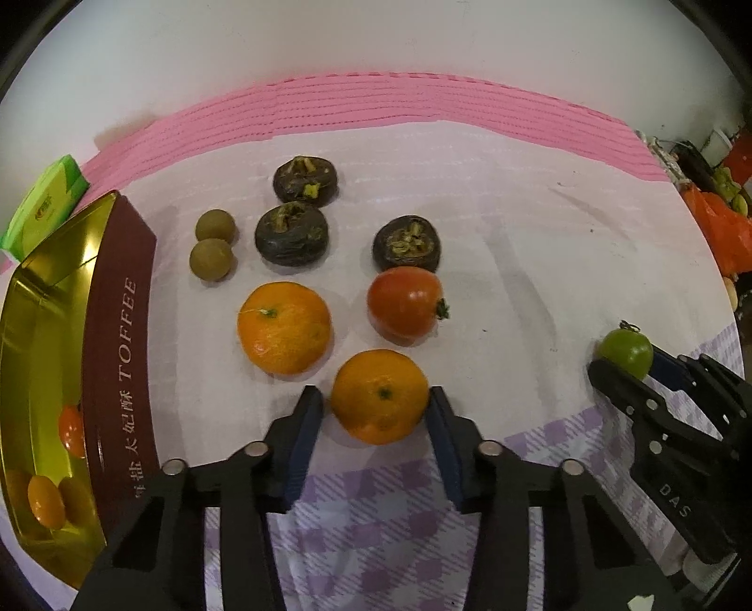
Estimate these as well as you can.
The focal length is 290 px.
If the robot picked up the orange at (379,393), which way would it have to carry it in the image to reach the red tomato at (405,298), down or up?
up
If the fingers spread to 0.6 inches, is the red tomato at (405,298) narrow enough for them?
No.
is a 3 inches opening between the fingers wide enough for the orange at (379,393)?
Yes.
